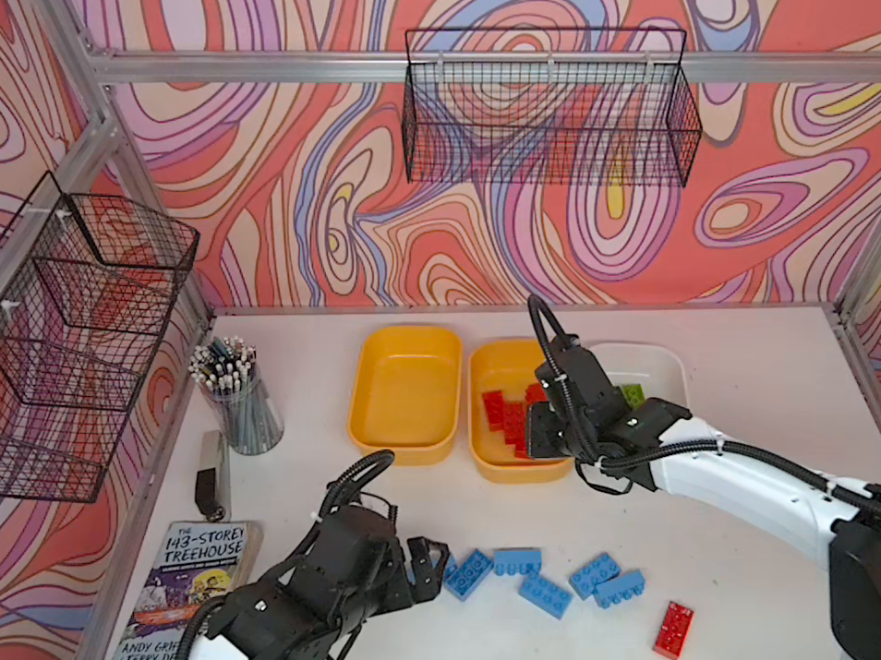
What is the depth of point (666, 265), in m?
1.231
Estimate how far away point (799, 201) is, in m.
1.132
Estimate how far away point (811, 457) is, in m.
1.043
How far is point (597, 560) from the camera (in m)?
0.913
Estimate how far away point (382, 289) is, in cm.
125.6
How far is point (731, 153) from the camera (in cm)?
105.6
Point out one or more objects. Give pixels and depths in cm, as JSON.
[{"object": "cup of pencils", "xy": [225, 371], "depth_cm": 91.5}]
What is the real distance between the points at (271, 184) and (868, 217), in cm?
100.1
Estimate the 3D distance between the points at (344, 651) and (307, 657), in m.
0.136
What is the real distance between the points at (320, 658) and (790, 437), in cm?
79.7
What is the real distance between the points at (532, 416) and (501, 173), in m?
0.482
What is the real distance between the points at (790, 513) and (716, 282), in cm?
81.1
